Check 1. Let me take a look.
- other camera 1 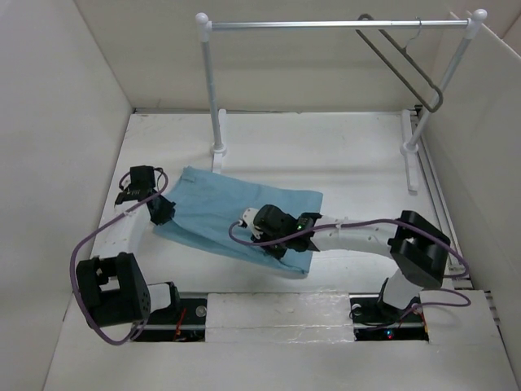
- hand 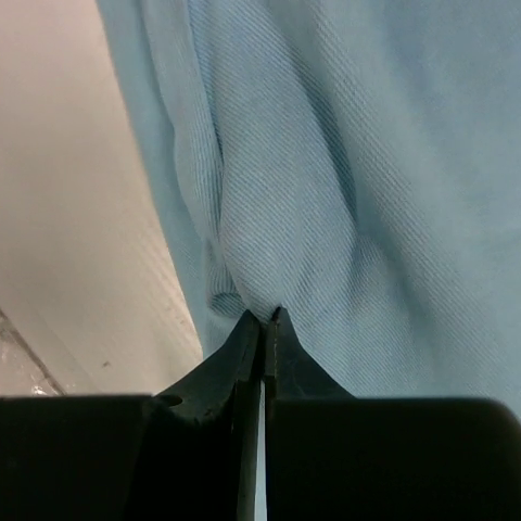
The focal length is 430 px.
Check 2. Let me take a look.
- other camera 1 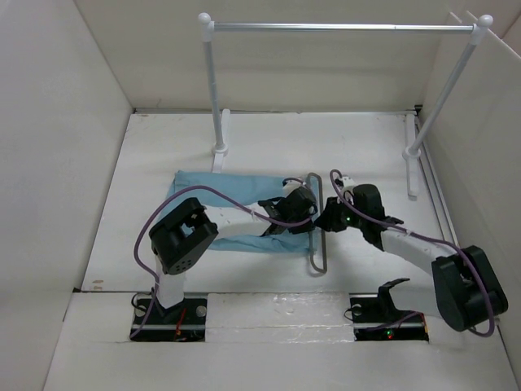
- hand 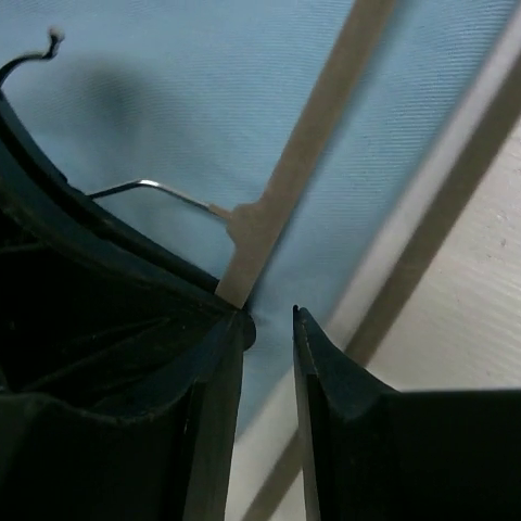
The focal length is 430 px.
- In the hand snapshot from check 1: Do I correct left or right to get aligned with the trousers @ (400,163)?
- right
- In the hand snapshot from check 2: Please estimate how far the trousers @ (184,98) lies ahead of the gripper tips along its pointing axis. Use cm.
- ~9 centimeters
